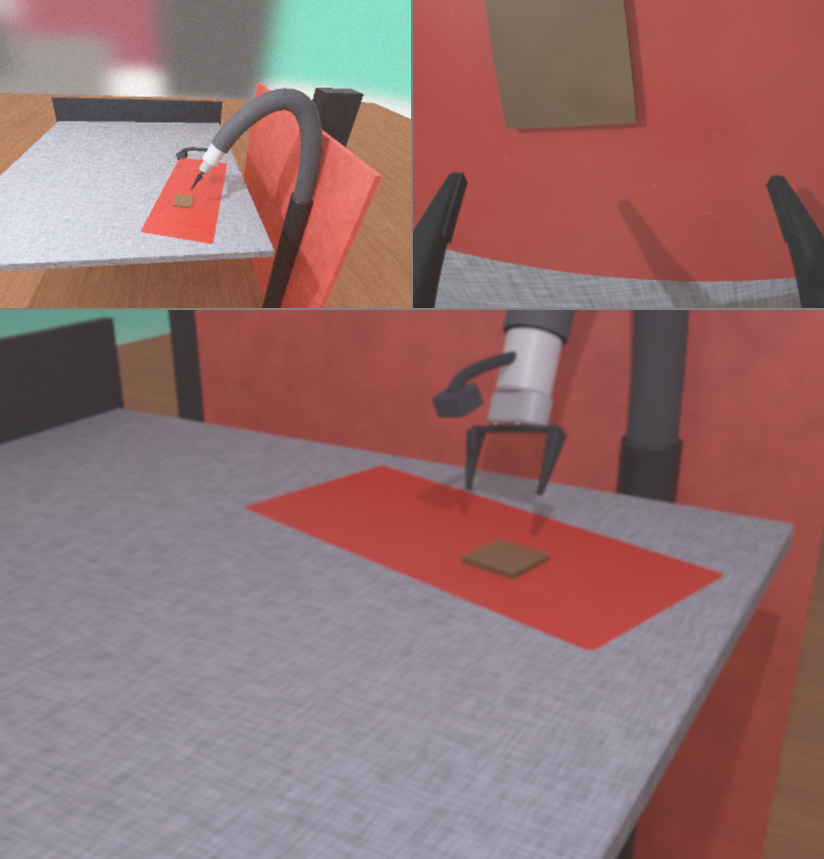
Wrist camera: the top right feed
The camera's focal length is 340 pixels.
[INFO] lens-to-tile at (563, 55) distance: 15.2 cm.
[INFO] viewer distance to pixel (519, 112): 16.7 cm.
[INFO] depth reading for pixel (754, 165): 16.8 cm.
[INFO] depth reading for pixel (495, 203): 20.3 cm.
[INFO] estimated depth of pixel (534, 232): 20.8 cm.
